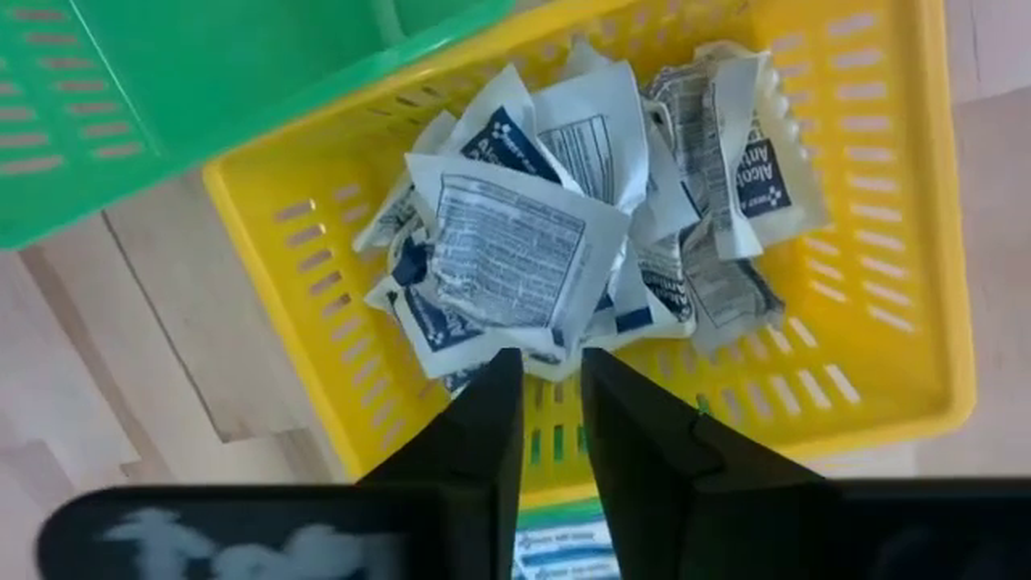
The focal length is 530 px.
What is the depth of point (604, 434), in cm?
9.6
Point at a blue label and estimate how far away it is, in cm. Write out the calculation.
Location: (764, 198)
Edges: (747, 145), (768, 211)
Size in pixels = √((768 - 747)² + (211 - 145)²) = 69 px
Physical size ≈ 1.8 cm
Distance = focal length · physical size / size in pixels = 530 · 1.8 / 69 = 13.8 cm
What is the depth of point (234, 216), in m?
0.123
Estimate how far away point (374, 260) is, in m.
0.165
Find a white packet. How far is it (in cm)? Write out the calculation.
Location: (527, 240)
Edges: (466, 315), (525, 174)
Size in pixels = √((525 - 466)² + (315 - 174)²) = 153 px
Physical size ≈ 3.7 cm
Distance = focal length · physical size / size in pixels = 530 · 3.7 / 153 = 12.8 cm
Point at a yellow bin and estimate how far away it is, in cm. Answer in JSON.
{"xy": [835, 384], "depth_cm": 13.9}
